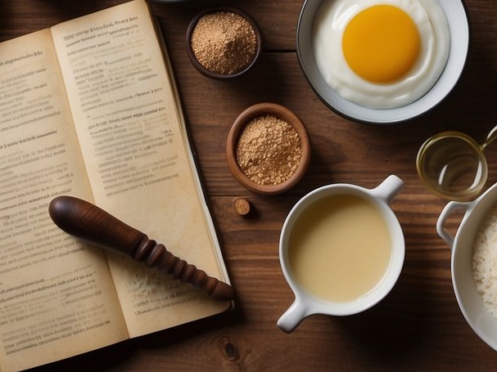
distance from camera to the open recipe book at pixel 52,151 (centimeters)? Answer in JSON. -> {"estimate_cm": 68.3}
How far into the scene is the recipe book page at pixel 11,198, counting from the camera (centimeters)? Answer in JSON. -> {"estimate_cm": 68.3}
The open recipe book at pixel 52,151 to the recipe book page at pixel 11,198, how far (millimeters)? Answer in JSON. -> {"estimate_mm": 47}
